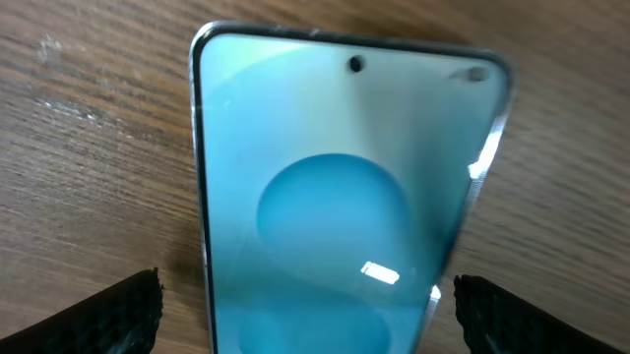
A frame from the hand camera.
(1) Operator question: how far should I jog the arm left/right and up/down to center on the phone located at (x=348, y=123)?
Solution: right: 0.9 cm, then up: 5.0 cm
(2) How far in front of the end effector tip, along its axis, is the phone?
Solution: 0.6 cm
